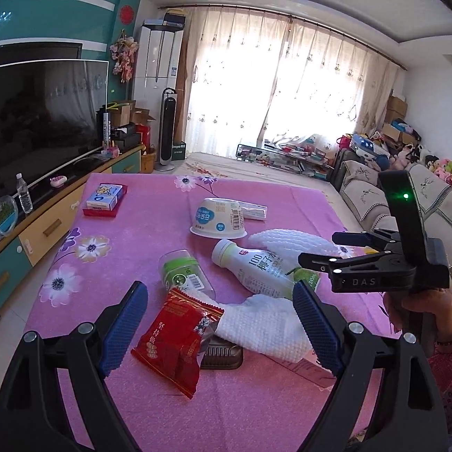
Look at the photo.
> Compared with the red snack packet near (179, 335), which side edge of the frame is the toppled white bottle near (263, 272) closer to, right or left?
right
> Suppose the camera were aimed squarely at the toppled white bottle near (263, 272). Which way, left or right, should it pan to center the red snack packet near (179, 335)?
left
> Rebuilding this photo as paper cutout layers, should the red snack packet near (179, 335) be placed in front of the paper cup?
yes
